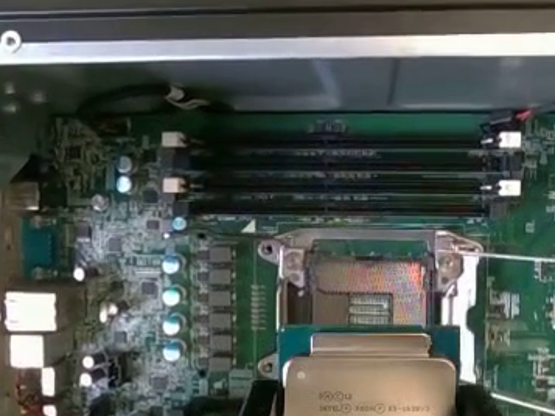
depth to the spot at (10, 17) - 146mm
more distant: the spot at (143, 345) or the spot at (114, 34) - the spot at (143, 345)
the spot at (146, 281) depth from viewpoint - 296mm
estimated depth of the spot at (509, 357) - 271mm
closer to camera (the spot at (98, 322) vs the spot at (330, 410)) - the spot at (330, 410)
